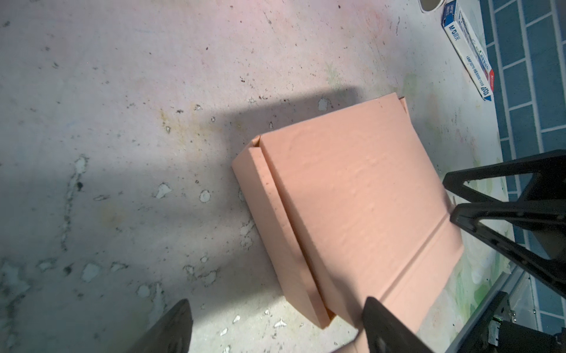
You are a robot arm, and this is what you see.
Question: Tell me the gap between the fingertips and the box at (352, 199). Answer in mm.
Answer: ~70 millimeters

